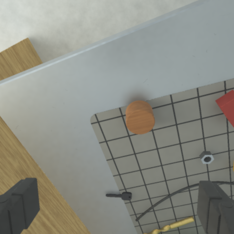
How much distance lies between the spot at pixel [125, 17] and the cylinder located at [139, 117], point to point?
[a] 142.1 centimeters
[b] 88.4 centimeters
b
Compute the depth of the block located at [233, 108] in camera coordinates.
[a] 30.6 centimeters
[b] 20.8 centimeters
a
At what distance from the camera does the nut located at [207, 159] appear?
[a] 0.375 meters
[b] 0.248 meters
a
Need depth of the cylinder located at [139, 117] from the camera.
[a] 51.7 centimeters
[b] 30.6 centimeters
b
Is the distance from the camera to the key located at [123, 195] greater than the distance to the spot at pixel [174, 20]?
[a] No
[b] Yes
b
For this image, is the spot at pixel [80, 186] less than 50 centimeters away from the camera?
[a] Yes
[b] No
a
